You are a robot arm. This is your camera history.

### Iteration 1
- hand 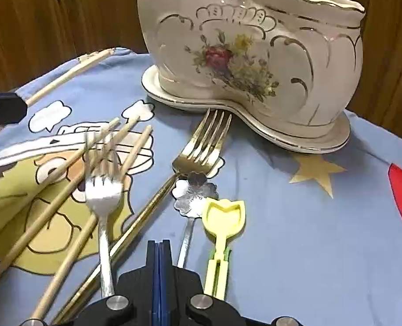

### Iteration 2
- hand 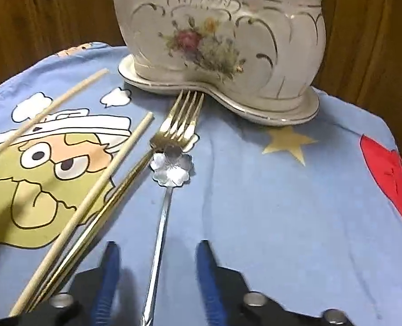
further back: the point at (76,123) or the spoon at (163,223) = The point at (76,123)
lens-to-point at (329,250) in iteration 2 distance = 14 cm
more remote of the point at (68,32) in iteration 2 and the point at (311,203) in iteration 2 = The point at (68,32) in iteration 2
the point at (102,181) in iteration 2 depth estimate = 16 cm
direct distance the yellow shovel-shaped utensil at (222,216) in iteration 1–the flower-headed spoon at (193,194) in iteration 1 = 2 cm
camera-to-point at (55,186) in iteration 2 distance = 16 cm
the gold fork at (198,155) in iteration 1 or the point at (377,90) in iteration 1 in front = The gold fork at (198,155) in iteration 1
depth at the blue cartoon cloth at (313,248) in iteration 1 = 14 cm
